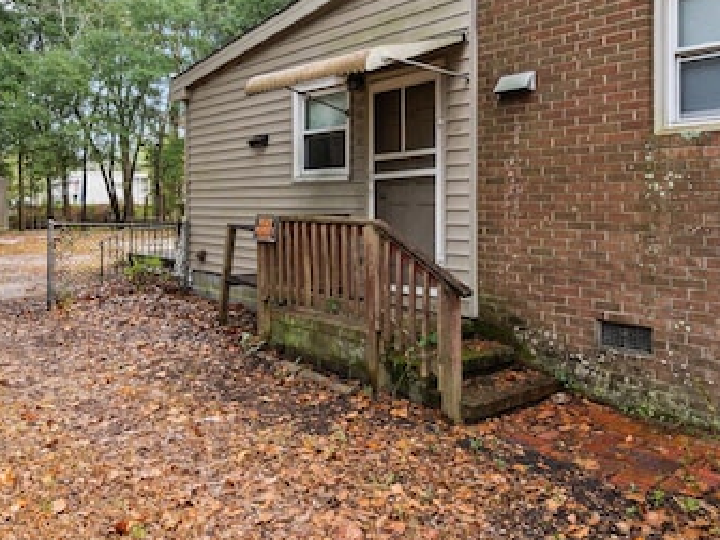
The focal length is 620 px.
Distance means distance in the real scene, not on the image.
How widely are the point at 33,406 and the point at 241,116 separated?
476 centimetres

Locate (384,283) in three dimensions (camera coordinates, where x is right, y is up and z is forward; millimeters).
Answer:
(168, -82, 4553)

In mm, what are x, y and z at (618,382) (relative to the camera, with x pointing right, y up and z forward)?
(1804, -765, 4548)

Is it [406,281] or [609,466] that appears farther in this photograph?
[406,281]

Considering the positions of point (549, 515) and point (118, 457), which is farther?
point (118, 457)

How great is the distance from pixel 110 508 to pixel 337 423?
1590mm

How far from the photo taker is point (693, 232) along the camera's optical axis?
4118 mm

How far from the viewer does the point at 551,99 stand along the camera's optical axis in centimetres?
474

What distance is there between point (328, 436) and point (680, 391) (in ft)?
7.62

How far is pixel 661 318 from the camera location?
4308 mm

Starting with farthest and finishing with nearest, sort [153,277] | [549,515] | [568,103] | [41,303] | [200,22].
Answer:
[200,22], [153,277], [41,303], [568,103], [549,515]

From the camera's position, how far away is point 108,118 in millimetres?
25342

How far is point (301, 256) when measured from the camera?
5.43 metres

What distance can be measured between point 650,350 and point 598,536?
173cm

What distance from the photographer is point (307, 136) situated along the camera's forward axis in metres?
7.18

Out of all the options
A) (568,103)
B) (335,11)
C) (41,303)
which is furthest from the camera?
(41,303)

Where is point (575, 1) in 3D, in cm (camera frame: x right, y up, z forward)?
(161, 204, 454)

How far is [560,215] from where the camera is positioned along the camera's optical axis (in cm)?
476

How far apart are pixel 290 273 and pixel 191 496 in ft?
8.20

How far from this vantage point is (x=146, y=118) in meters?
25.8

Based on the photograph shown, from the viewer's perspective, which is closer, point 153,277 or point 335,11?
point 335,11

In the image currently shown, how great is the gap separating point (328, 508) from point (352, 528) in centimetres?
22

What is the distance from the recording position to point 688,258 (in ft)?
13.6
